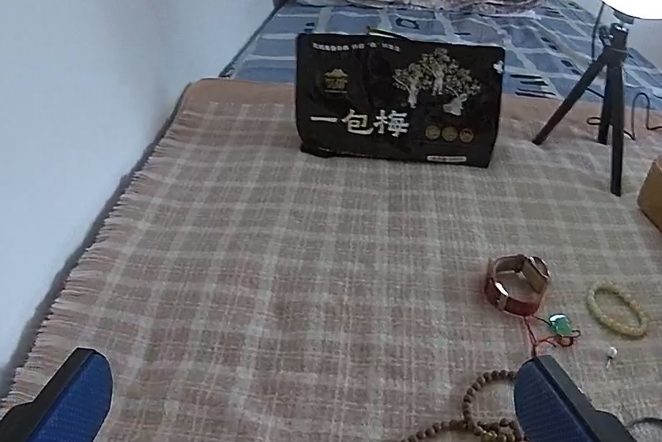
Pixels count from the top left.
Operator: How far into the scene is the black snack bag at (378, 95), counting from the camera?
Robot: It's roughly 53.3 cm from the lens.
